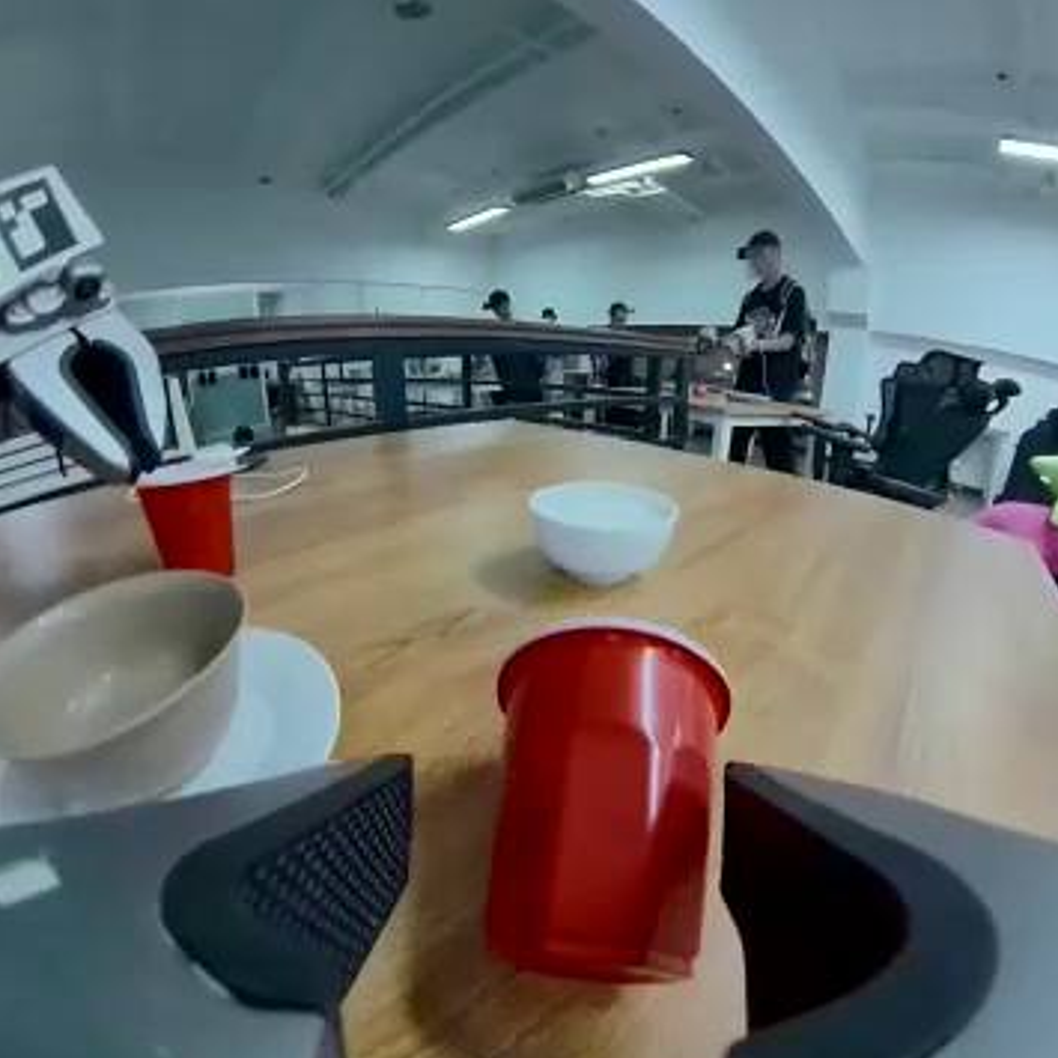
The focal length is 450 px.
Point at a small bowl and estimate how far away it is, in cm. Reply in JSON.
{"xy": [600, 534], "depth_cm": 25.8}
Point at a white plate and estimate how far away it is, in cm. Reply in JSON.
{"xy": [281, 731], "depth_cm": 15.5}
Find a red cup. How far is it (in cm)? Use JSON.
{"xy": [183, 499], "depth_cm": 22.6}
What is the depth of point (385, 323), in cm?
85.3
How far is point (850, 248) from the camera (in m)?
3.224
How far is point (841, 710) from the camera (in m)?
0.185
